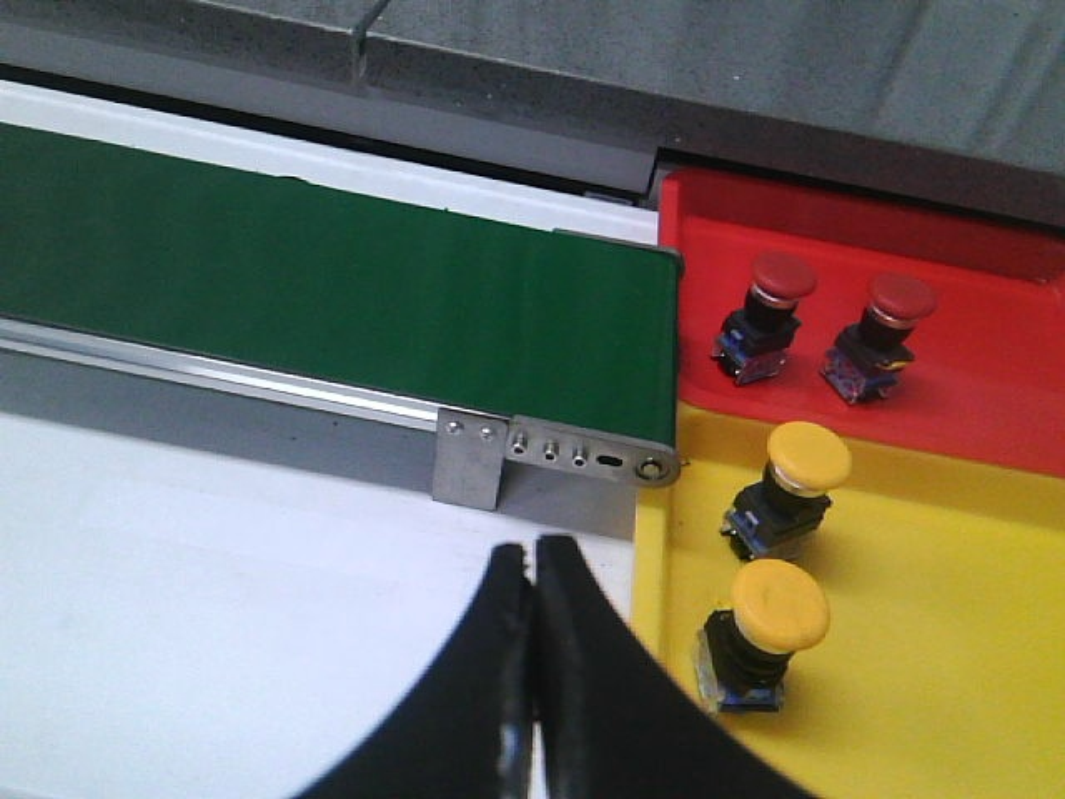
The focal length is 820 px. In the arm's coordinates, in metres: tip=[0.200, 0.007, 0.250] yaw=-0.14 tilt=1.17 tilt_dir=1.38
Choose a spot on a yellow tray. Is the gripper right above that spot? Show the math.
Yellow tray: at (932, 668)
Where the gripper would land: below the picture
Offset right in the picture ≈ 0.206 m
Offset up in the picture ≈ 0.123 m
Picture right, in the arm's axes = (cos(yaw), sin(yaw)) = (cos(-0.14), sin(-0.14)) = (0.990, -0.140)
Picture up, in the arm's axes = (-sin(yaw), cos(yaw)) = (0.140, 0.990)
Move = offset right × picture right + offset up × picture up = 0.206 × (0.990, -0.140) + 0.123 × (0.140, 0.990) = (0.221, 0.093) m
Target = tip + move = (0.200, 0.007) + (0.221, 0.093) = (0.421, 0.100) m
Length of the move = √(0.221² + 0.093²) = 0.240 m
Lined up (within 0.02 m)? 0.240 ≥ 0.02, so no
